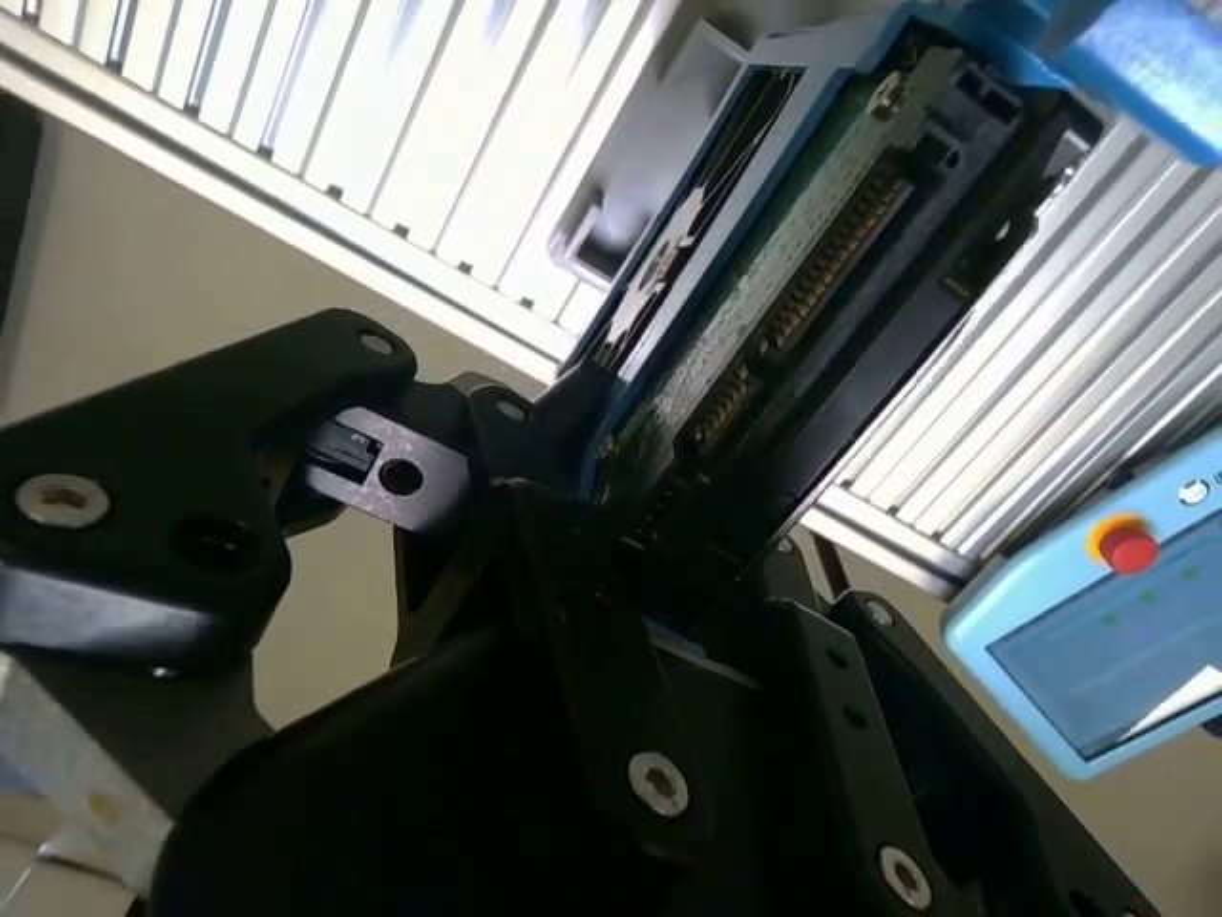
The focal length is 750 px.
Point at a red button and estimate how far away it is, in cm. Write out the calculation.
Location: (1131, 549)
Edges: (1111, 531), (1147, 568)
Span in the image = sqrt((1147 - 1111)^2 + (568 - 531)^2) = 52 px
True span: about 3.0 cm
Distance = focal length * true span / span in the image = 750 * 3.0 / 52 = 43.3 cm
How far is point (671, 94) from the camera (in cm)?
37.9
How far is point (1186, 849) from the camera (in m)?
1.958
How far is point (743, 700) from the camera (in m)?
0.089
